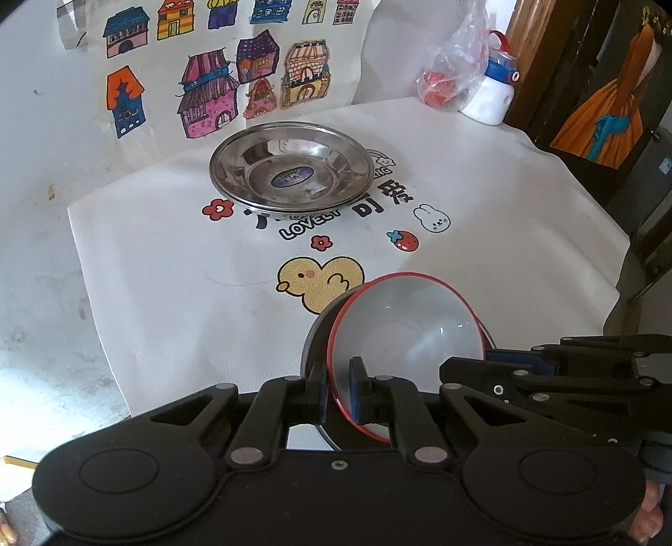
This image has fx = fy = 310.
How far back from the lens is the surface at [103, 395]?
around 52.6 centimeters
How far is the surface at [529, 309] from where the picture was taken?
around 27.1 centimeters
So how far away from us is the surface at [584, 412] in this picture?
around 7.7 centimeters
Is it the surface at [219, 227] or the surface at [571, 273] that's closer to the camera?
the surface at [219, 227]
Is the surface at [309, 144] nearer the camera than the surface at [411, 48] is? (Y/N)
Y
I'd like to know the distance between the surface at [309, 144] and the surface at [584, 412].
around 34.6 centimeters
